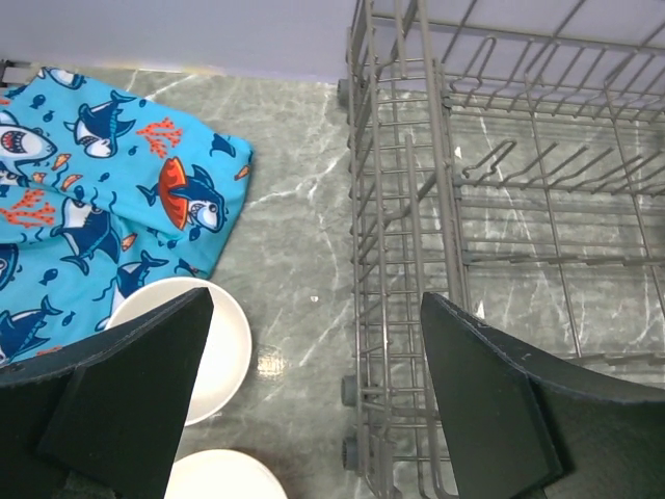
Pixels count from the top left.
**Question:** If this photo were placed immediately to the right of another photo, would the blue shark-printed cloth at (123, 191) be closer to the join than to this photo's outer edge?
A. yes
B. no
**Answer:** A

**Question:** A hand reaching in from which edge of the photo is less likely to knock the bowl at (227, 353), right or left?
A. right
B. left
**Answer:** A

**Question:** If the camera turned toward the bowl at (227, 353) and badly overshot, from which edge of the view would the bowl at (227, 353) leave, right or left?
A. right
B. left
**Answer:** A

